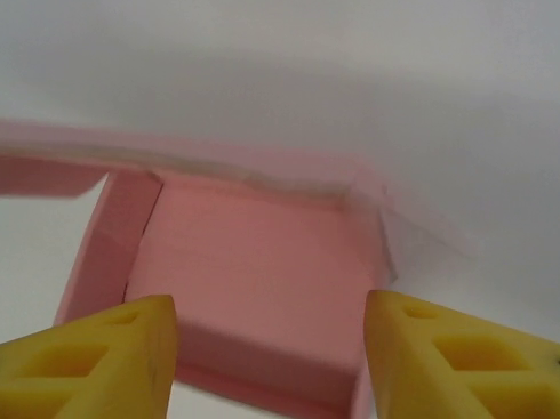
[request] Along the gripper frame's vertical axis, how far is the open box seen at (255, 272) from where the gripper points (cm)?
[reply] Move the gripper 9.8cm down.
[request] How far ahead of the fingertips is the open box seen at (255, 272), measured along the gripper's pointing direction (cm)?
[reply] Roughly 12.2cm ahead of the tips.
